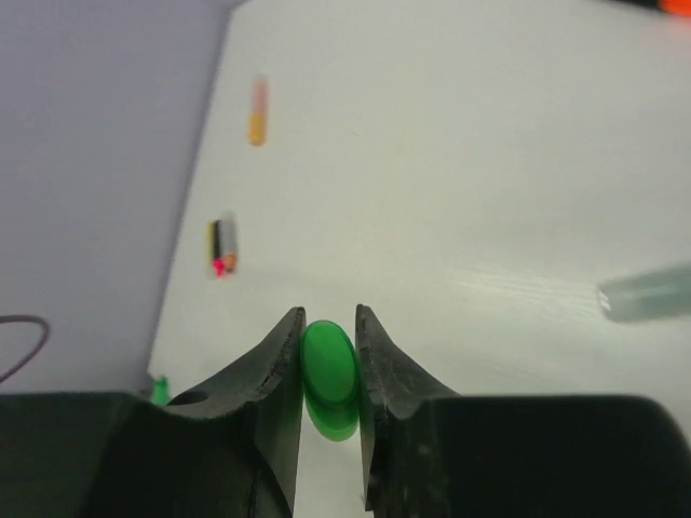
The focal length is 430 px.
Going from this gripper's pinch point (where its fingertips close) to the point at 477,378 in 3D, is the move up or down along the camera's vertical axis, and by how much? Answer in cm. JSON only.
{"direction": "down", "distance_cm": 6.3}

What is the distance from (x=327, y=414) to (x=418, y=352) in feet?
0.769

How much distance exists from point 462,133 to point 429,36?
0.120 meters

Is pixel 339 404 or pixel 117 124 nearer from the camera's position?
pixel 339 404

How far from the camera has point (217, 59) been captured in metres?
0.807

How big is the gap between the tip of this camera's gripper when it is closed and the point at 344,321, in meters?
0.267

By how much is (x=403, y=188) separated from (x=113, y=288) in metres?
0.582

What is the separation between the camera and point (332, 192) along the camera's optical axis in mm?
467

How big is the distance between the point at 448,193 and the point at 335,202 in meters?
0.145

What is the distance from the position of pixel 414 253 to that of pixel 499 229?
79 mm

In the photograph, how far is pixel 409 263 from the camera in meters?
0.366

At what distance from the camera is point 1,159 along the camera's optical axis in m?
0.614

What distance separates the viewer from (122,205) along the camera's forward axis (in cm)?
72.8

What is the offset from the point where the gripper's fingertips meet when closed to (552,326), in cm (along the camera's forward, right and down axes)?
(12.1, 13.5, 2.2)

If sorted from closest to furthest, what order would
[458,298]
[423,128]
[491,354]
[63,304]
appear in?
[491,354], [458,298], [423,128], [63,304]

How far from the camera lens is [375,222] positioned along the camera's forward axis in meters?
0.408

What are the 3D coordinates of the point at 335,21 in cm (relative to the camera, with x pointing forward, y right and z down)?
(52.9, -1.6, -30.1)

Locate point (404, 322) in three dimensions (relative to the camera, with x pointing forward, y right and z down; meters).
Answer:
(0.360, 0.048, 0.050)

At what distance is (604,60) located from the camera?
0.277 metres

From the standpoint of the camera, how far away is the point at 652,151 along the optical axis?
24.7 cm

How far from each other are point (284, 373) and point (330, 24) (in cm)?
54.9

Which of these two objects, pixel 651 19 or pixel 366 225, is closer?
pixel 651 19

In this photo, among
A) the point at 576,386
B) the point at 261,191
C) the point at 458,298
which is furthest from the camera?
the point at 261,191

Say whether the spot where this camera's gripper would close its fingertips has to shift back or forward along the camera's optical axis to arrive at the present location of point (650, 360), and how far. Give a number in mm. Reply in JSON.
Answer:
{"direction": "forward", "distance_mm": 79}

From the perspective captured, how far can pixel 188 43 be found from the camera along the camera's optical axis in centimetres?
76.8

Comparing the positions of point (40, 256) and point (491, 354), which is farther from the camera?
point (40, 256)

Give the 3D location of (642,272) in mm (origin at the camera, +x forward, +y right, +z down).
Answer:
(239, 167, 6)
